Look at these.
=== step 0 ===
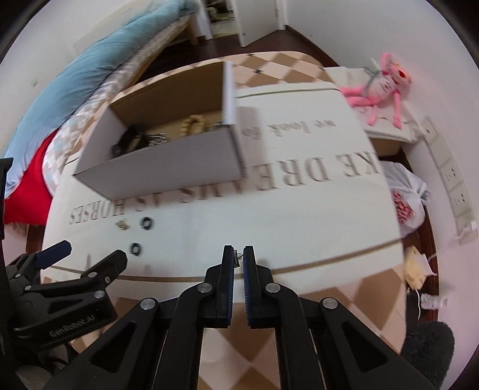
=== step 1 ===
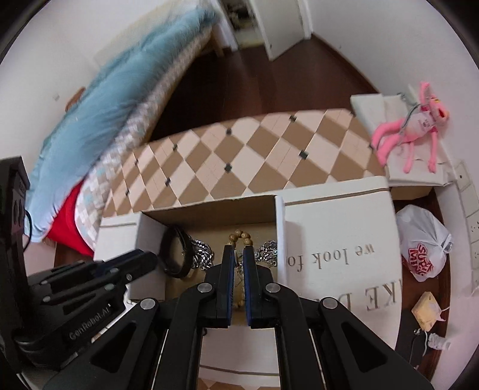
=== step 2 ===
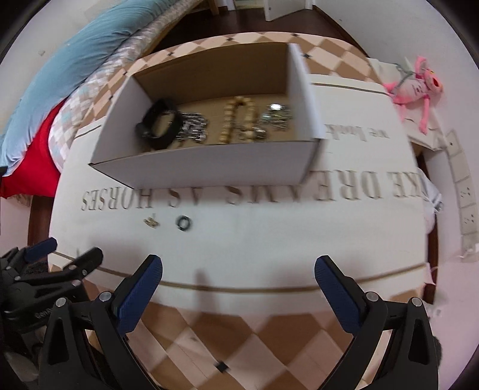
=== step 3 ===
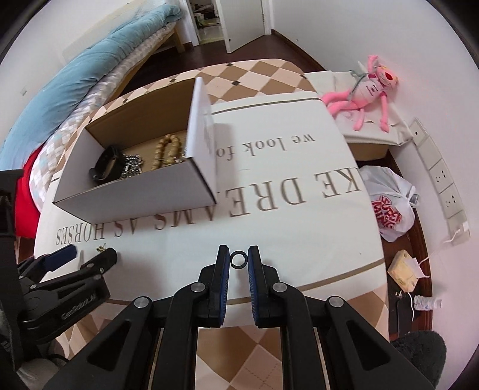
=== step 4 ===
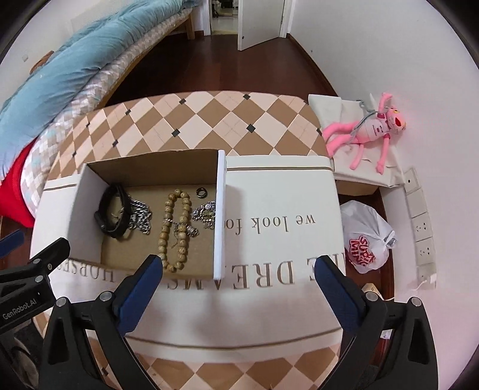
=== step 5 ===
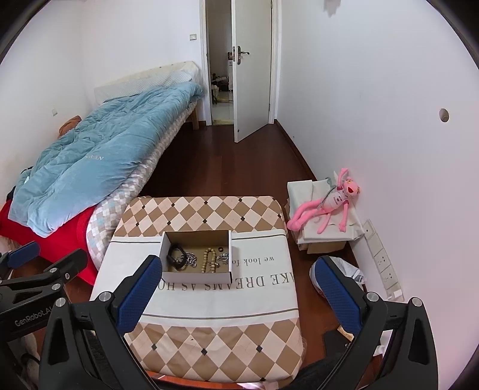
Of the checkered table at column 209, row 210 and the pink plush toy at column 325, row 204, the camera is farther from the pink plush toy.
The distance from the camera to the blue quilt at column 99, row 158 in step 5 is 0.60 metres.
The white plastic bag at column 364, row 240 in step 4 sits 0.50 metres from the camera.
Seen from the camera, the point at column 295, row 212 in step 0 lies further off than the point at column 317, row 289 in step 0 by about 0.03 metres.
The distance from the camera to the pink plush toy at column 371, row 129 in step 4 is 0.53 metres.
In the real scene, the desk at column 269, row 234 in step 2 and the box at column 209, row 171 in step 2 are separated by 0.07 metres, point to point.
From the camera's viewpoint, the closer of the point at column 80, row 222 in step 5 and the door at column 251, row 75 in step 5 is the point at column 80, row 222 in step 5.
